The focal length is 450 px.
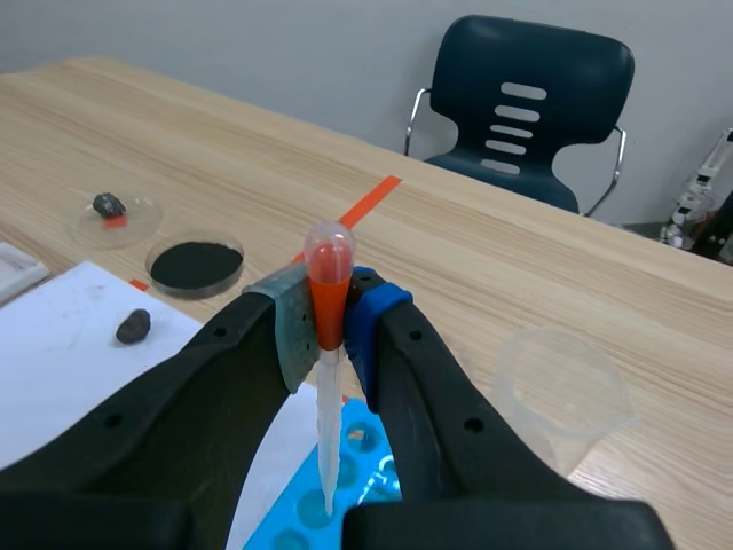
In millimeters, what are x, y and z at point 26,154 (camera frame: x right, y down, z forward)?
(-435, -148, 554)

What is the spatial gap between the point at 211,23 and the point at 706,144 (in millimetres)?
1438

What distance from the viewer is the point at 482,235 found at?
0.527 meters

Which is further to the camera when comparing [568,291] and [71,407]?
[568,291]

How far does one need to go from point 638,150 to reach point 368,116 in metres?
0.806

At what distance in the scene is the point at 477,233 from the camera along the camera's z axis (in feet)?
1.731

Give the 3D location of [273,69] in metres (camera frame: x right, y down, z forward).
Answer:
(-0.274, -0.552, 1.211)

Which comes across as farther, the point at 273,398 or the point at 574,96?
the point at 574,96

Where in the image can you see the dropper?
(330, 395)

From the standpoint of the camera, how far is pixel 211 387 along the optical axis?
3.00 inches

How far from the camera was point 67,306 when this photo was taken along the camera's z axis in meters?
0.382

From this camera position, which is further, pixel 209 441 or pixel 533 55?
pixel 533 55

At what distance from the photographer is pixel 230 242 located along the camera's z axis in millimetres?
466

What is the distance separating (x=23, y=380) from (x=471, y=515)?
39.6 centimetres

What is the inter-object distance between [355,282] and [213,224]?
42.0cm

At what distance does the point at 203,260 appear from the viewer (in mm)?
438

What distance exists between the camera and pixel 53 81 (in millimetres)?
715

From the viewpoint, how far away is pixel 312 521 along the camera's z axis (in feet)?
0.699
